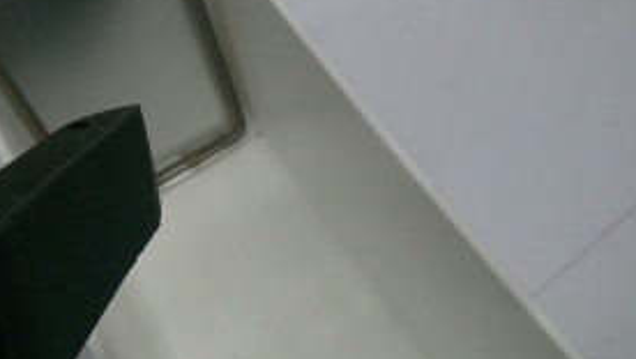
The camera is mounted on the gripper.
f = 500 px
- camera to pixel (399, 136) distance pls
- 0.264 m
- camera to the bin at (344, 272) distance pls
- 0.222 m
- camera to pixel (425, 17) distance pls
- 0.312 m
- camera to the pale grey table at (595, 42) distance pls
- 0.311 m
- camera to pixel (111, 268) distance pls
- 0.080 m
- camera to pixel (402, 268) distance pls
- 0.184 m
